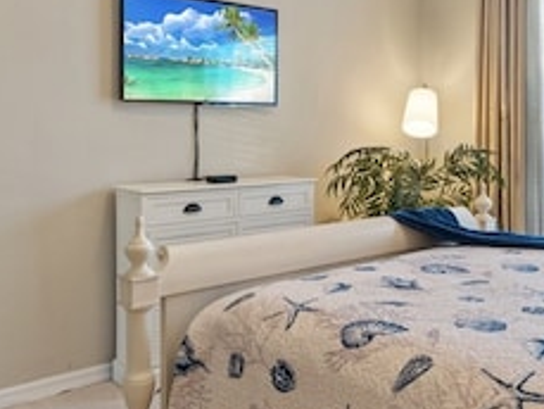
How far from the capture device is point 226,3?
3313 mm

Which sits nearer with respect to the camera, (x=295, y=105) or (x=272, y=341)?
(x=272, y=341)

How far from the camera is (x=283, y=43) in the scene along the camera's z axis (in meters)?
3.61

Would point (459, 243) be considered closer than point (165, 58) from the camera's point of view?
Yes

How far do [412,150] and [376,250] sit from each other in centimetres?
225

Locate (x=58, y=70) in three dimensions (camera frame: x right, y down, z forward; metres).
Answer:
(-0.92, -0.60, 2.89)

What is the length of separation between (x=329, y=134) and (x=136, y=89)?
127cm

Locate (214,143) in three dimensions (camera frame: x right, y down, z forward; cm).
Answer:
(-28, -33, 341)

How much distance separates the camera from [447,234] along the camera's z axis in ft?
7.46

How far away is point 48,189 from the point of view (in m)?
2.92

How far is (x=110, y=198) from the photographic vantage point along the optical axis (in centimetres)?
309

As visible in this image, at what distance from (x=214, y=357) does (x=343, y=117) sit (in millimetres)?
2554

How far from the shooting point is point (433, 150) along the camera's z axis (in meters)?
4.26

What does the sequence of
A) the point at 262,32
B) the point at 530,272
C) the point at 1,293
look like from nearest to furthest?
the point at 530,272 < the point at 1,293 < the point at 262,32

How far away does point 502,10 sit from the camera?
366 cm

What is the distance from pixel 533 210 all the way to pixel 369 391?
272 centimetres

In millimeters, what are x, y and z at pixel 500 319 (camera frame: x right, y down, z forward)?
(485, 237, 1392)

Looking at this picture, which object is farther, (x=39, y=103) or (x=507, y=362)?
(x=39, y=103)

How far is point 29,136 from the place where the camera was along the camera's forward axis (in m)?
2.85

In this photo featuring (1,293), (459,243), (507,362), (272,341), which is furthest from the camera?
(1,293)

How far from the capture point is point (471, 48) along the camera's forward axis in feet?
13.0

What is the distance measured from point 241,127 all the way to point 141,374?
1946 millimetres

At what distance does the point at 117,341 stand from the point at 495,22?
2686 millimetres
